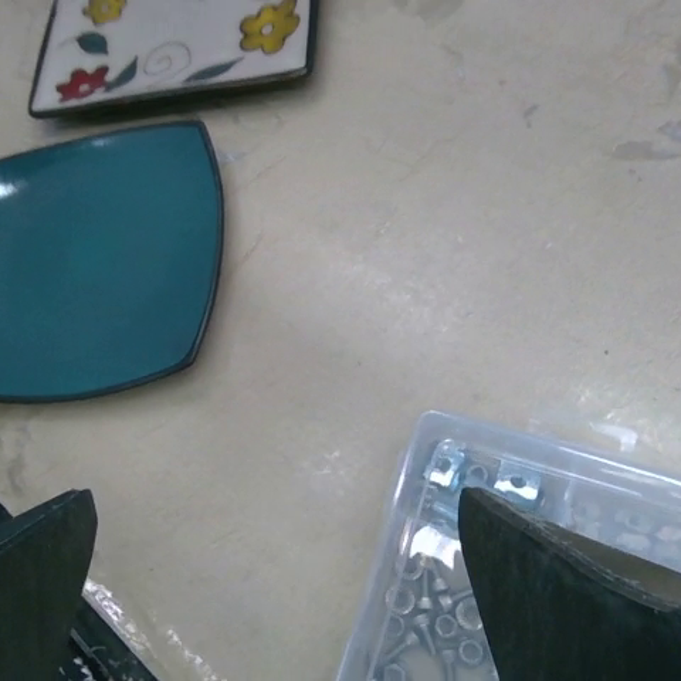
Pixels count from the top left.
The white floral square plate at 132,50 stays where it is. Does the dark teal square plate at 85,266 need to move up or down in the image to get there?
A: up B: down
A
Right or left? Which way must the white floral square plate at 132,50 be moved for it to appear horizontally centred in the photo?
A: left B: right
B
Will the fingertips stop short of the white floral square plate at 132,50 if the gripper is pushed forward 40 inches?
A: No B: Yes
A
Is the end effector offset to the right relative to the dark teal square plate at 85,266?
A: Yes B: No
A
